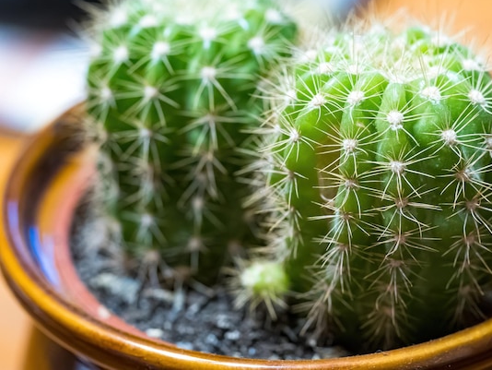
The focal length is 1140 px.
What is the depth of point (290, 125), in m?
0.219
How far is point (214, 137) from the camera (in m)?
0.243
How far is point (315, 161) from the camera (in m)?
0.217
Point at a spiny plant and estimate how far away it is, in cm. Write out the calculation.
Position in the image: (384, 186)
Edge pixels: (354, 347), (417, 26)
Span in pixels = sqrt((417 - 354)^2 + (347 - 26)^2) = 327 px
Actual span ≈ 6.2 cm
Distance = focal length * actual span / span in pixels = 1140 * 6.2 / 327 = 21.6 cm
